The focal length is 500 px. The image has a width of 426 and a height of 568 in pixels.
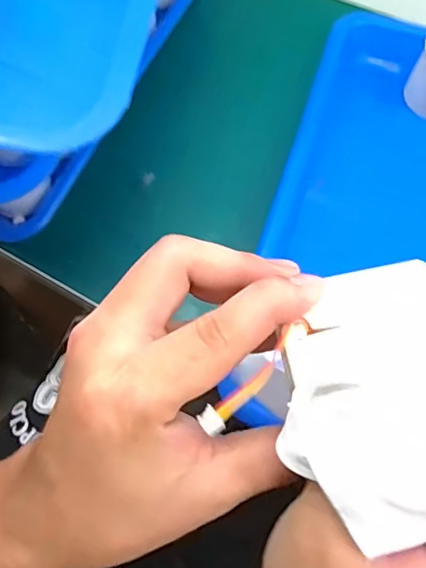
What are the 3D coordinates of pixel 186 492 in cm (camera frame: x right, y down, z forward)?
(-1.0, 7.1, 18.2)

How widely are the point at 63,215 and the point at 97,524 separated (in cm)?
23.1

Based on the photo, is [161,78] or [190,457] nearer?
[190,457]

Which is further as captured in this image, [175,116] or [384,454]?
[175,116]

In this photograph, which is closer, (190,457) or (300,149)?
(190,457)

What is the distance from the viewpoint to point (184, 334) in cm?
16.9

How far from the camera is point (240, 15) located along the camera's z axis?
431 millimetres

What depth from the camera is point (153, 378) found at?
0.532ft

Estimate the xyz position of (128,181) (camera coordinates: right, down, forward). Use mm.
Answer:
(-66, -80, 376)

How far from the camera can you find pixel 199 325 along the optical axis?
0.170 meters

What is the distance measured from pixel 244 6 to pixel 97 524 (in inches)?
16.83

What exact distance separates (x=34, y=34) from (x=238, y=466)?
0.936ft

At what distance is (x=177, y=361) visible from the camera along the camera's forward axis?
164mm

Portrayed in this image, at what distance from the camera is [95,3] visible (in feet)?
1.033

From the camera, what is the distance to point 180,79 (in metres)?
0.402

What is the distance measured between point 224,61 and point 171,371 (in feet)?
1.129

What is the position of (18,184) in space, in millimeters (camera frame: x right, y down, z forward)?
(-117, -59, 284)

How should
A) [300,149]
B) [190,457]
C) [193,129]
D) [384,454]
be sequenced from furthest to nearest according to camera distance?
[193,129] → [300,149] → [190,457] → [384,454]

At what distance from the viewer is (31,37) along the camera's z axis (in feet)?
0.988

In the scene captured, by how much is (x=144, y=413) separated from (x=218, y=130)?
11.85 inches

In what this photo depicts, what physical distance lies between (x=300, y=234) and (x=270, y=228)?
3.5cm

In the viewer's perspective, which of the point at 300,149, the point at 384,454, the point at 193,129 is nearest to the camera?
the point at 384,454

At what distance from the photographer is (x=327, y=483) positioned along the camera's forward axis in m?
0.153
